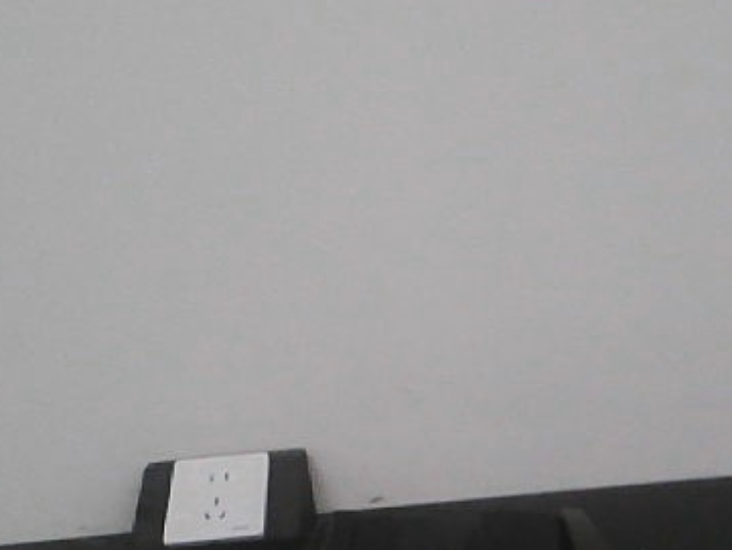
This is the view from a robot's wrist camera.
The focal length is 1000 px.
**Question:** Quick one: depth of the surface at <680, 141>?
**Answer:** Around 82.6 centimetres

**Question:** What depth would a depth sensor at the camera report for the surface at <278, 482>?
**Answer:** Around 87.6 centimetres

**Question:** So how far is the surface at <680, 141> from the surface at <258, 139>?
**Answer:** Around 35.2 centimetres

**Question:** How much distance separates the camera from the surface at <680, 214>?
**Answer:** Around 83.7 centimetres

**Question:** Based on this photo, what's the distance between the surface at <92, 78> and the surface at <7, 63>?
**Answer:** Around 6.9 centimetres

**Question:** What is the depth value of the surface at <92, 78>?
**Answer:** Around 85.5 centimetres

